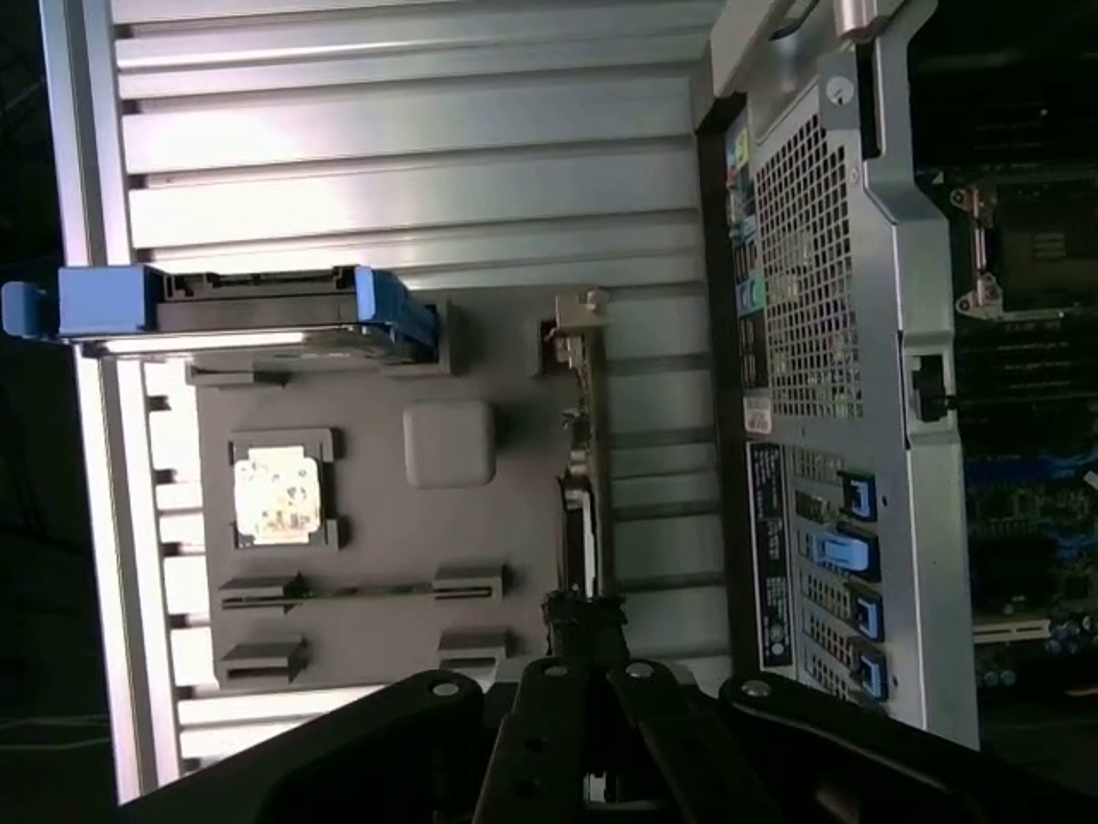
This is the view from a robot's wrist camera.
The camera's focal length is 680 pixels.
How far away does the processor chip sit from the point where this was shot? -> The processor chip sits about 34.2 cm away.
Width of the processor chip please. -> About 4.3 cm, judging by the image.
